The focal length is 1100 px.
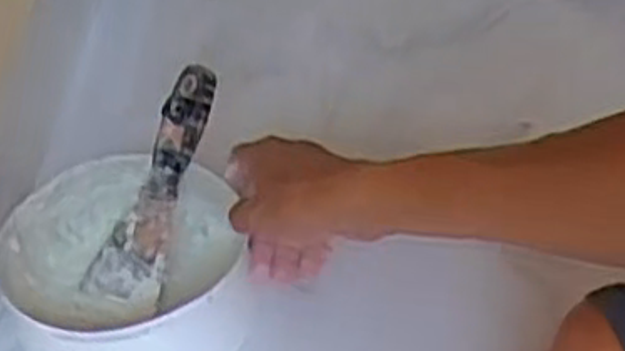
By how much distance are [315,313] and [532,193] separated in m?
0.218

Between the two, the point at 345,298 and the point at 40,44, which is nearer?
the point at 345,298

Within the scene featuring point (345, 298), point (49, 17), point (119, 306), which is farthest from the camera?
point (49, 17)

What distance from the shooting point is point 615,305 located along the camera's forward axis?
58.3cm

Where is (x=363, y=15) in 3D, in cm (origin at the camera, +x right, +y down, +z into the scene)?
(4.8, -15.1, 103.7)

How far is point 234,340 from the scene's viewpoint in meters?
0.710

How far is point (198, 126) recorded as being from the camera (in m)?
0.802

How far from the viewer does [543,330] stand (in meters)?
0.681

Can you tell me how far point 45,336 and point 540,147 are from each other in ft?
1.182

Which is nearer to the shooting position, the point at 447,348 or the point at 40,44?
the point at 447,348

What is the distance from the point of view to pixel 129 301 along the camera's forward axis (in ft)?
2.609

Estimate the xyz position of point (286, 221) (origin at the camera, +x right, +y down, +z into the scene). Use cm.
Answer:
(-1.6, 2.8, 67.3)

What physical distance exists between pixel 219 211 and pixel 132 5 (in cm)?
49.5

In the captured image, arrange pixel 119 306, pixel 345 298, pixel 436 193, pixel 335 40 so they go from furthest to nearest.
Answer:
pixel 335 40, pixel 119 306, pixel 345 298, pixel 436 193

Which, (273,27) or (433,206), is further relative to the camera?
(273,27)

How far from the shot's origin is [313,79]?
1.072 m

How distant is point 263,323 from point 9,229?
8.44 inches

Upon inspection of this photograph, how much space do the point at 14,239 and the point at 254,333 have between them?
0.207 metres

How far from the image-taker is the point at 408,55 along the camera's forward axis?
40.72 inches

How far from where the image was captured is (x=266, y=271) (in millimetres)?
739

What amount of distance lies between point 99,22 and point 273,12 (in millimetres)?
298

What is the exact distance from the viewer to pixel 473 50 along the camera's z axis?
103.7 cm

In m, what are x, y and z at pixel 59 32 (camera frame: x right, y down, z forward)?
(-0.297, -0.168, 1.295)
